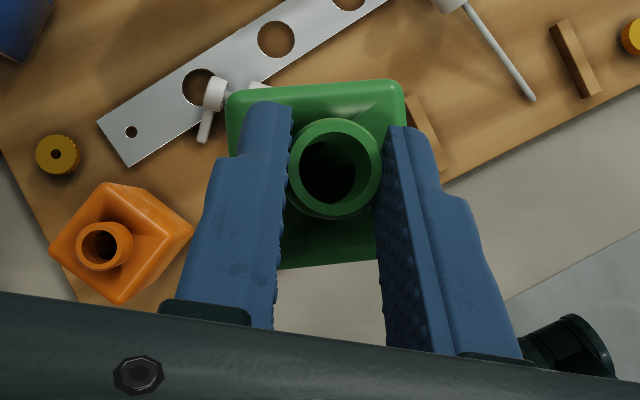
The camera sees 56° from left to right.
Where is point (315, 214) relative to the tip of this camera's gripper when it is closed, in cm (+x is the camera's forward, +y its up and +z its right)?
(-1.2, -1.6, -0.4)

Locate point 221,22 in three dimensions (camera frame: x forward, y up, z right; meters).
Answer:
(0.436, 0.128, -0.071)

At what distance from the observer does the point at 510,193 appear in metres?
0.466

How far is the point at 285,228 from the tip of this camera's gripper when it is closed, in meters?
0.025

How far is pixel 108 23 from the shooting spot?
0.428m

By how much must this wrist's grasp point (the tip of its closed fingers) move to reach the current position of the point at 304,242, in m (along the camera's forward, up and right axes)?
(0.009, -0.024, -0.007)

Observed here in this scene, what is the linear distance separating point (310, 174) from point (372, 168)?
4.97 inches

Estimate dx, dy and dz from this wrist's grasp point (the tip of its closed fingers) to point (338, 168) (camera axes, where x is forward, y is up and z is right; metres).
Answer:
(0.043, -0.003, 0.003)

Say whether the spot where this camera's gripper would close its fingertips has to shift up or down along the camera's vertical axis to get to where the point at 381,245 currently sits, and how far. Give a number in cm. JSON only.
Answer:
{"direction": "down", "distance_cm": 2.3}

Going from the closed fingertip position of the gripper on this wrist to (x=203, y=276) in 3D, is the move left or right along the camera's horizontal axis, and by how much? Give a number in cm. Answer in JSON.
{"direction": "left", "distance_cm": 2.0}

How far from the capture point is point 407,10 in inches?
17.75

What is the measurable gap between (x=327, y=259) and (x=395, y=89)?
50mm

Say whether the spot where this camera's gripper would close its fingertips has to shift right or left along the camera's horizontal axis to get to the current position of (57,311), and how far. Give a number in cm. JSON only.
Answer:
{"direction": "left", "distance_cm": 3.0}

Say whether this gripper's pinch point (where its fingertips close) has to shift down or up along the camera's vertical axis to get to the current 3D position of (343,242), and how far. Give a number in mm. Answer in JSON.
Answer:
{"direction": "down", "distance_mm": 24}

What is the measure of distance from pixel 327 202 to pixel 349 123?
0.184 feet

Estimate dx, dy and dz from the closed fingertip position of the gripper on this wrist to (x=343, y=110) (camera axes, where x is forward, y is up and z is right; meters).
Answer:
(0.010, 0.011, 0.003)

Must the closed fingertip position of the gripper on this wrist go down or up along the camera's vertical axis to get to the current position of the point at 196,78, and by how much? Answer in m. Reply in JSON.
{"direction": "up", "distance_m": 0.074}

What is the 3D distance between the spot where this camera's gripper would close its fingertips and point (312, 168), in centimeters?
10.3

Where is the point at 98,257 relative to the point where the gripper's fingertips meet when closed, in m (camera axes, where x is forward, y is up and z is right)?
(0.164, -0.043, -0.119)

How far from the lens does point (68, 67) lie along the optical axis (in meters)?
0.424
